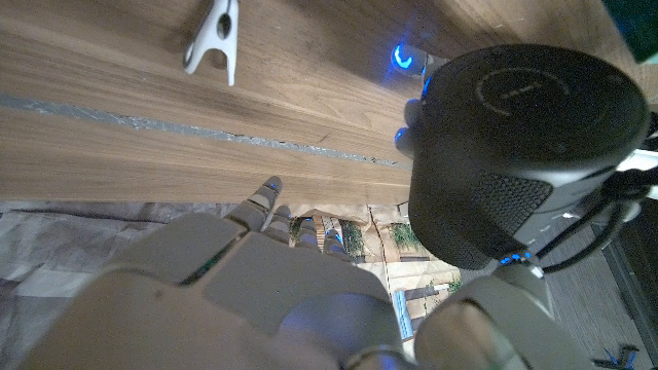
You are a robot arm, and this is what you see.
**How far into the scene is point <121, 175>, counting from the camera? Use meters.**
About 0.317 meters from the camera.

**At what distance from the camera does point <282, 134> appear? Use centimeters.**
The depth is 29.6 centimeters.

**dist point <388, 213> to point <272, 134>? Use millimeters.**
Close to 597 millimeters.

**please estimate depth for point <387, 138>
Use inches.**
About 14.2 inches.

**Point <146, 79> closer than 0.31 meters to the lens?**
yes

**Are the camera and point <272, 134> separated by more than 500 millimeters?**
no

